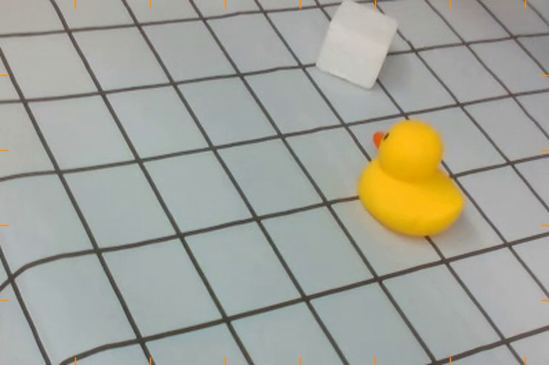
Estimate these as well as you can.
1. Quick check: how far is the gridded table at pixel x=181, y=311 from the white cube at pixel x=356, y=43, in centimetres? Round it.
20
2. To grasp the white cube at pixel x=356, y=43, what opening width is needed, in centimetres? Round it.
4
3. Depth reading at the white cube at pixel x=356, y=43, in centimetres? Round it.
45
